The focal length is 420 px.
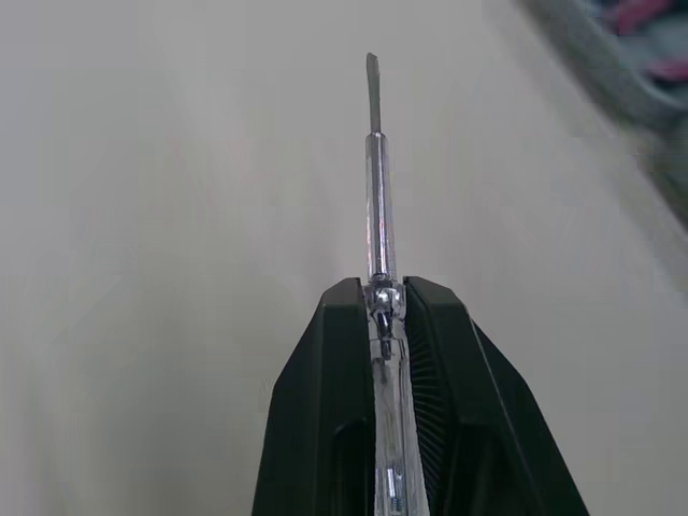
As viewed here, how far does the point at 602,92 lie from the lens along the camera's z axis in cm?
19.8

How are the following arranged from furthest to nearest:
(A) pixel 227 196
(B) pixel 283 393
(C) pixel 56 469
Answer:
1. (A) pixel 227 196
2. (C) pixel 56 469
3. (B) pixel 283 393

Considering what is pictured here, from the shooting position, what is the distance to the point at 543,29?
208 millimetres

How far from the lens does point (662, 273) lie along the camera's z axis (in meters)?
0.175

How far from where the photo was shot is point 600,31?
0.190 m

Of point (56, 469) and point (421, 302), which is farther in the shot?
point (56, 469)

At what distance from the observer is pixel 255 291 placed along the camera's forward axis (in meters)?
0.162

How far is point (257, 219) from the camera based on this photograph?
0.563 feet

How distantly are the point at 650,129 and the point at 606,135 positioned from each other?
18 mm

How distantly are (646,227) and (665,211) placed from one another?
0.013 metres

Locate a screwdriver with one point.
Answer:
(374, 183)

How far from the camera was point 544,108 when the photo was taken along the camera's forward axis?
195 millimetres

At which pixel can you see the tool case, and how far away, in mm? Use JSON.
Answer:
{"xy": [603, 62], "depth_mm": 194}

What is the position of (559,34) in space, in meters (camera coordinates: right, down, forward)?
(0.104, -0.108, 0.206)

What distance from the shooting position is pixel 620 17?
191 mm

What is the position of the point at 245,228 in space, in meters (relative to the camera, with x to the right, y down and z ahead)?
(-0.041, -0.011, 0.170)

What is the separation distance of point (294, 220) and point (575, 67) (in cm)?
15.4

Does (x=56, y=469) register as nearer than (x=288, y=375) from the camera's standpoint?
No

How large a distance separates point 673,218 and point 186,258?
0.205 m
